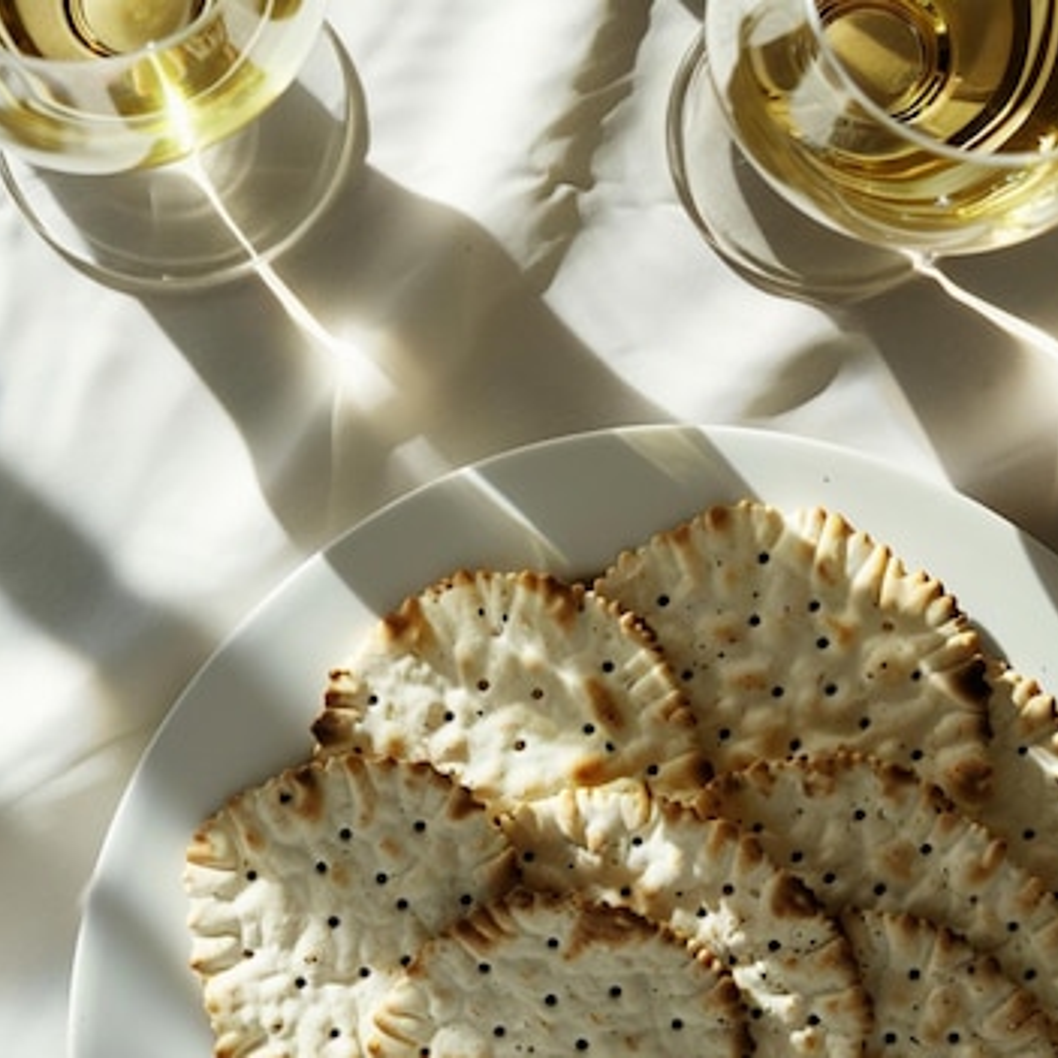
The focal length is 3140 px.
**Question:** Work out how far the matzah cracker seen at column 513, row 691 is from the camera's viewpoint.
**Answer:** 62.7 centimetres, roughly.

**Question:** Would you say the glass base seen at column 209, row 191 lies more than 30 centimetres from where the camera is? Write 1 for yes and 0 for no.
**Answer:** 1

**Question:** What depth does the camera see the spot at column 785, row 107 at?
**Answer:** The depth is 58.9 centimetres.

